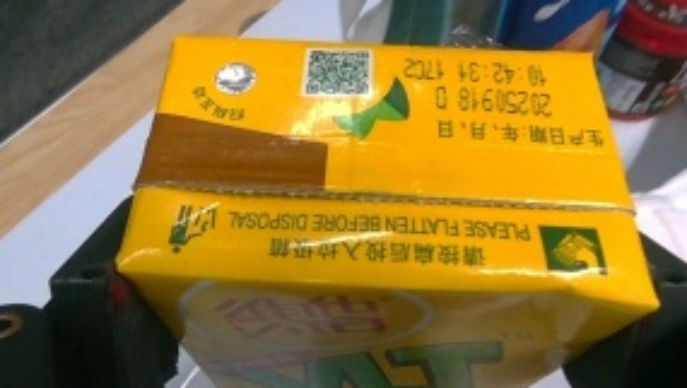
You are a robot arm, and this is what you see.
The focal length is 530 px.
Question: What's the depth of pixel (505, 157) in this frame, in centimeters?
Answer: Approximately 7.6 cm.

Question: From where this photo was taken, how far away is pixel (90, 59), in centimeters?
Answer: Approximately 125.4 cm.

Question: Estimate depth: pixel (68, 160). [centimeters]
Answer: Approximately 36.1 cm.

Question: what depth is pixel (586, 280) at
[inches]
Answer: Approximately 2.7 in.

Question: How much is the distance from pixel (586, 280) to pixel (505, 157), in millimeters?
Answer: Approximately 20 mm.

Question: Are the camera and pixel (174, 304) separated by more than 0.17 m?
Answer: No.

